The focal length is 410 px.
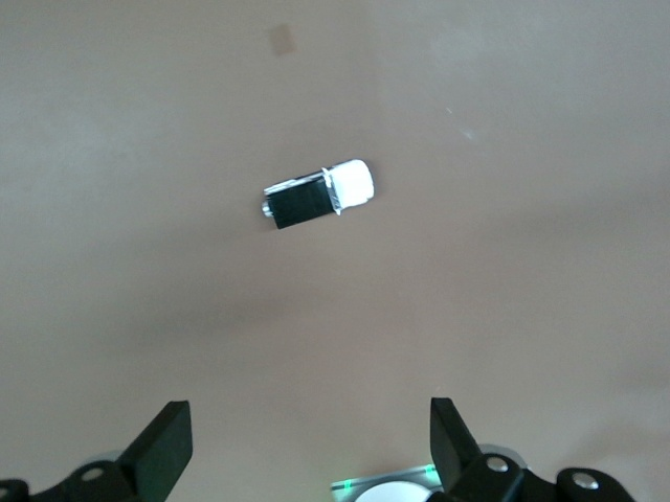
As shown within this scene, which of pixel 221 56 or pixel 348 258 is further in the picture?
pixel 348 258

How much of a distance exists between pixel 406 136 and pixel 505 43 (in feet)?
0.488

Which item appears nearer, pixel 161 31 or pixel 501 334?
pixel 161 31

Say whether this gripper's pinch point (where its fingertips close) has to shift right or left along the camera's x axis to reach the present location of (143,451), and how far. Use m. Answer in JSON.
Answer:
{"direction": "left", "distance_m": 0.046}

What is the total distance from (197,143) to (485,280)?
410 mm

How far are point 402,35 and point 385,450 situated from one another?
1.914ft

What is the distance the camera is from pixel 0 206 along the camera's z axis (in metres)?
0.505

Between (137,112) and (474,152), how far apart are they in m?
0.406

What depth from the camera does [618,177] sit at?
0.507 metres

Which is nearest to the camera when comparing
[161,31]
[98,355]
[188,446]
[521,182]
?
[188,446]

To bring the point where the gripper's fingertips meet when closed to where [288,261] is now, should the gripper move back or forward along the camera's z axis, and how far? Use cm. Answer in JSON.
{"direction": "forward", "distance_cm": 37.2}

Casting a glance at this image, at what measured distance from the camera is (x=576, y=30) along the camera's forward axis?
0.455 m

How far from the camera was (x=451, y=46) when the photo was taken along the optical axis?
1.504 ft

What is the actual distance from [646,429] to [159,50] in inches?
34.16

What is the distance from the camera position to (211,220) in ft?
1.694

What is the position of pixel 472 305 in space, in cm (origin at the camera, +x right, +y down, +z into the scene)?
(18.6, 7.0, 56.0)

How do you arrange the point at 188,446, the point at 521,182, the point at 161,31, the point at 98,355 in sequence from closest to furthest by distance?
the point at 188,446
the point at 161,31
the point at 521,182
the point at 98,355

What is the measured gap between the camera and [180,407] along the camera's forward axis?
0.142 meters

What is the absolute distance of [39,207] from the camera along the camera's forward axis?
1.660 ft

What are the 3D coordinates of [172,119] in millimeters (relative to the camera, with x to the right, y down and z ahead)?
(-196, -161, 477)

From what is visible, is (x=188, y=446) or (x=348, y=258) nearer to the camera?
(x=188, y=446)

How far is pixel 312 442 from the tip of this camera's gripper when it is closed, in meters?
0.517

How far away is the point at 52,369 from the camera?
57.8cm

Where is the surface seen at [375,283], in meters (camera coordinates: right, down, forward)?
(0.050, 0.038, 0.548)

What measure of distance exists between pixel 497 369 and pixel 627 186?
0.983 feet

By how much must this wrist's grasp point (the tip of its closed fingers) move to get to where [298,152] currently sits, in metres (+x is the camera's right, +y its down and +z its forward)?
(-0.037, -0.188, 0.329)

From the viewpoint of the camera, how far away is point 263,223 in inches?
20.46
